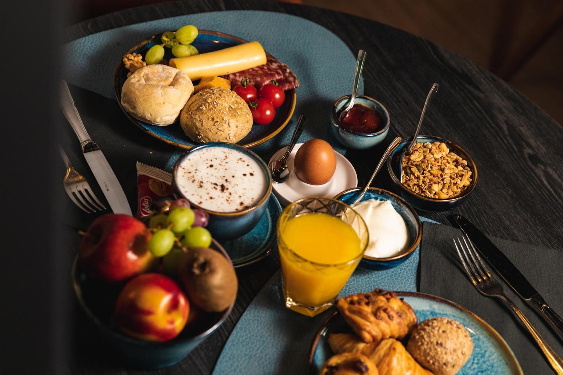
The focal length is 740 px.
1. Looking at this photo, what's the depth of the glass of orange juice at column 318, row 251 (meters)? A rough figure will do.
It's 0.70 m away.
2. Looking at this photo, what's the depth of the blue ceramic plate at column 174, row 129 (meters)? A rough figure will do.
It's 0.86 m away.
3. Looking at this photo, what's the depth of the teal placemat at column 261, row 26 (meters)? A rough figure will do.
It's 1.05 m away.
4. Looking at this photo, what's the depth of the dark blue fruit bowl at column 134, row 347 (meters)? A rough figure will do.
It's 0.60 m away.
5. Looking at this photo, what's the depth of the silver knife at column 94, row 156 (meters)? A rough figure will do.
It's 0.80 m away.
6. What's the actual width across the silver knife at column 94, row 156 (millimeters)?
Roughly 18 mm.
